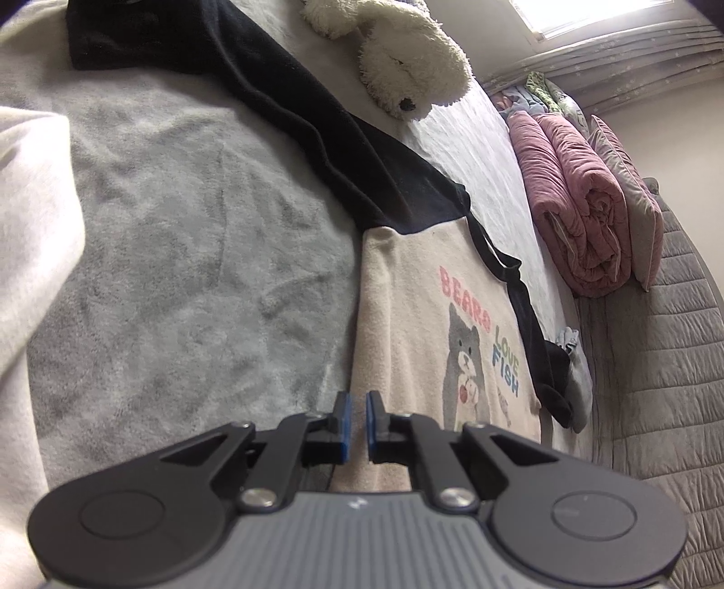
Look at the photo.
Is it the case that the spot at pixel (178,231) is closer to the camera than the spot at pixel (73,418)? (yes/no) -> no
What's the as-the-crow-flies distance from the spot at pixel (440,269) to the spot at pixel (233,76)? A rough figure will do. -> about 221mm
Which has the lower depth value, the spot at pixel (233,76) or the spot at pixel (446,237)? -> the spot at pixel (233,76)
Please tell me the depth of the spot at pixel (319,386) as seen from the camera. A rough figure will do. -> about 165mm
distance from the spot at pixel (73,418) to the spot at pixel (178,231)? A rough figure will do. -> about 87mm
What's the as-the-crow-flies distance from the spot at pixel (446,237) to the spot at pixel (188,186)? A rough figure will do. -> about 247mm
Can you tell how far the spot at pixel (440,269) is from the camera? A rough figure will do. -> about 285mm
